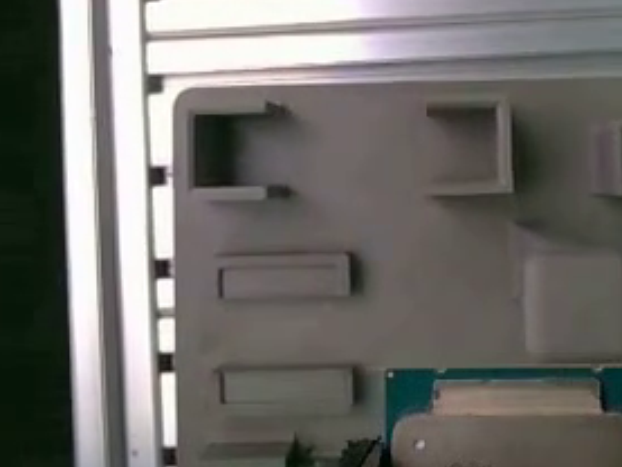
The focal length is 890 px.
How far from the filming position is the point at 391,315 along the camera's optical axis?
38.2cm

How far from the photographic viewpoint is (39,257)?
50.90 inches

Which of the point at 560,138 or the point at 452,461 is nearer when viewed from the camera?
the point at 452,461

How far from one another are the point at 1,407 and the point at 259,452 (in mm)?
1024

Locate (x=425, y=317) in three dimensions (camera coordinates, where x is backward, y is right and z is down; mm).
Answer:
(-380, 49, 35)

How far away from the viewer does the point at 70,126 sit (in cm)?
40.2

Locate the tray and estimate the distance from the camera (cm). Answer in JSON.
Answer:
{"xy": [418, 252], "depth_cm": 37.8}

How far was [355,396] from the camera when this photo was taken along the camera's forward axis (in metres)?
0.384

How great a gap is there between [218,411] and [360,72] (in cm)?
15.2

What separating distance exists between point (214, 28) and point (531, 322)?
0.216 meters

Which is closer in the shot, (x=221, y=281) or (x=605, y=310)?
(x=605, y=310)

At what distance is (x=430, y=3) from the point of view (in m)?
0.377

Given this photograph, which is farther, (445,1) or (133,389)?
(133,389)

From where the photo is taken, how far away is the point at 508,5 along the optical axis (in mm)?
372

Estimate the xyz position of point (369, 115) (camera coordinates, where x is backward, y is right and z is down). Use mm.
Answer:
(-377, 25, -50)

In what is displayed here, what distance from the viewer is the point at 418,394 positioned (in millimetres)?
158

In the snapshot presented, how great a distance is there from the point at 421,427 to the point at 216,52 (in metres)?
0.270

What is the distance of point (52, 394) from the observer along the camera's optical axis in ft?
4.272
